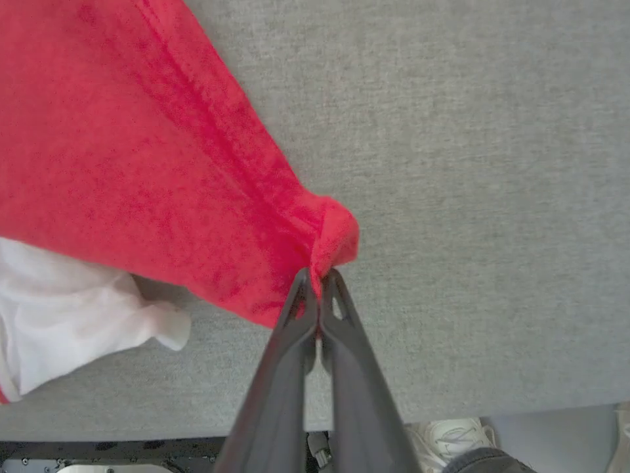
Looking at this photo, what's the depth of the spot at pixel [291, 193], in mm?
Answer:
~123 millimeters
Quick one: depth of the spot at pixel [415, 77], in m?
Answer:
~0.121 meters
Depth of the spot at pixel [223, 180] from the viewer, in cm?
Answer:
~11.8 centimeters
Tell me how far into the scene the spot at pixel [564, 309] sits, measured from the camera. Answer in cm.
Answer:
~13.3 centimeters
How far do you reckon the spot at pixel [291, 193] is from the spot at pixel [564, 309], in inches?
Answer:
~4.9 inches
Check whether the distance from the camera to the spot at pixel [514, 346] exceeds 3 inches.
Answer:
yes
